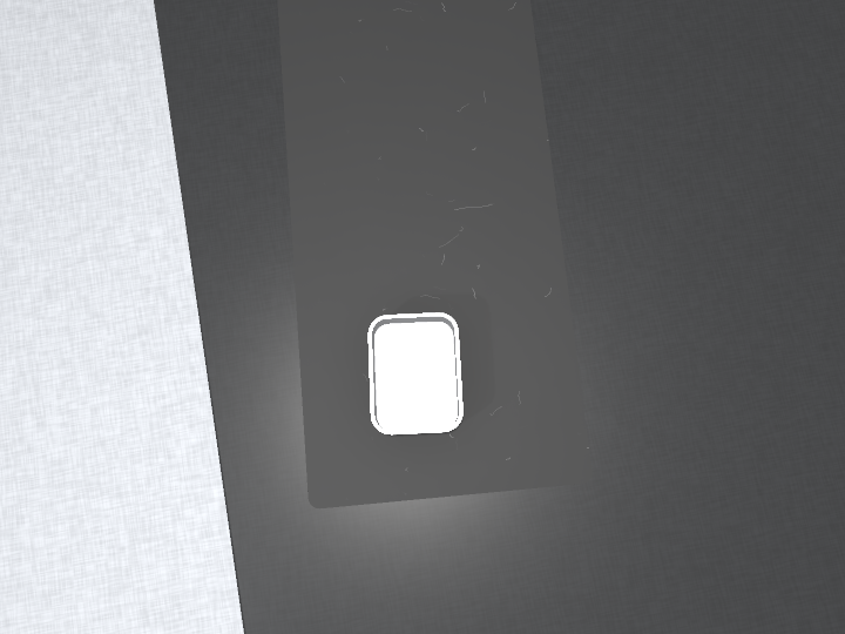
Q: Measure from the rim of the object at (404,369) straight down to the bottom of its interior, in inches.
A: 0.9in
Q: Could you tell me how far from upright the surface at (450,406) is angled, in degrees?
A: 89 degrees
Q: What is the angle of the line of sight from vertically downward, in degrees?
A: 10 degrees
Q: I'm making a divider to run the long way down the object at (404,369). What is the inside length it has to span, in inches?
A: 3.3in
